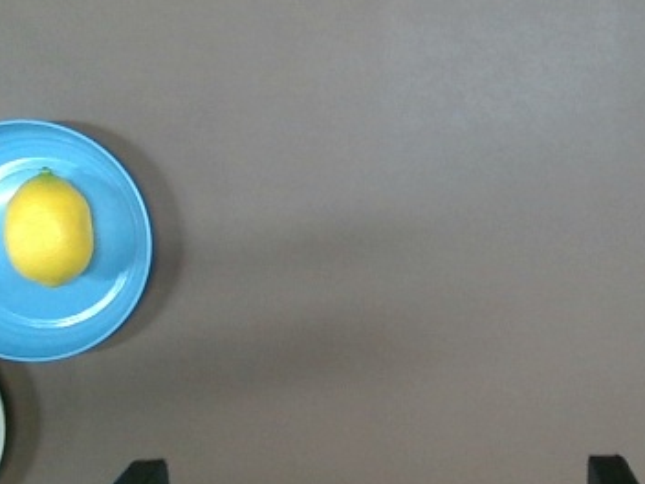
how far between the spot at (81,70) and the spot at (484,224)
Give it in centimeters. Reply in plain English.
The segment joining the spot at (81,70) and the spot at (484,224) has a length of 36.0 centimeters.
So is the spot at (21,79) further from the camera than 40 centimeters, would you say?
Yes.
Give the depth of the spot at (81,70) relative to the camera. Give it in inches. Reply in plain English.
Relative to the camera, the spot at (81,70) sits at a depth of 24.2 inches.
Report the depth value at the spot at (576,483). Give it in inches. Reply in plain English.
The z-distance from the camera to the spot at (576,483) is 24.2 inches.
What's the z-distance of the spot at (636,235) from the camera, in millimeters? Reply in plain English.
From the viewpoint of this photo, the spot at (636,235) is 580 millimeters away.
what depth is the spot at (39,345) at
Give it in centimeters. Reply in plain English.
The distance between the lens and the spot at (39,345) is 63.0 centimeters.
